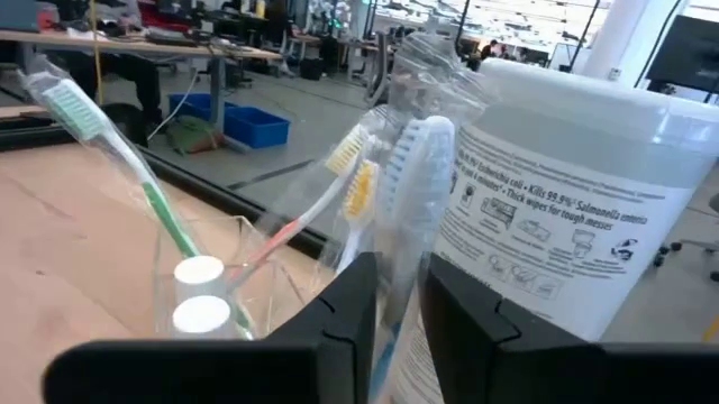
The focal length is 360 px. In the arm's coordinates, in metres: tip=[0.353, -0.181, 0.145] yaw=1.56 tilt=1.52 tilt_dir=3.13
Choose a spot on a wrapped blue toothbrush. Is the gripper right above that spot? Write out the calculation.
Wrapped blue toothbrush: at (415, 168)
Spot straight below the gripper: (396, 265)
Error right in the picture ~ -0.001 m
Error up in the picture ~ -0.002 m
Picture right, in the arm's axes = (cos(yaw), sin(yaw)) = (cos(1.56), sin(1.56)) = (0.011, 1.000)
Picture up, in the arm's axes = (-sin(yaw), cos(yaw)) = (-1.000, 0.011)
Move = error right * picture right + error up * picture up = -0.001 * (0.011, 1.000) + (-0.002) * (-1.000, 0.011) = (0.002, -0.001) m
Goal = tip + move = (0.353, -0.181) + (0.002, -0.001) = (0.355, -0.182) m
Length of the move = sqrt(0.002**2 + (-0.001)**2) = 0.002 m
Lined up (within 0.02 m)? 0.002 < 0.02, so yes
